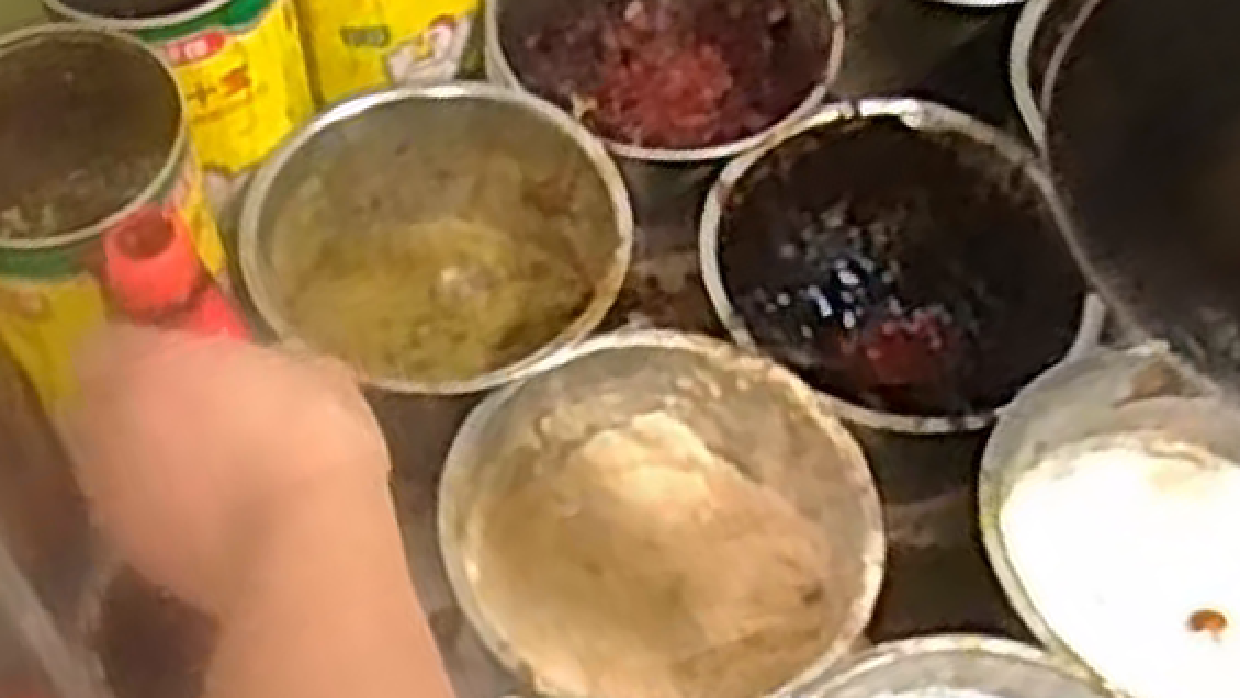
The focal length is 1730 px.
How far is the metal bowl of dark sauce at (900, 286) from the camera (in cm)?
72.7
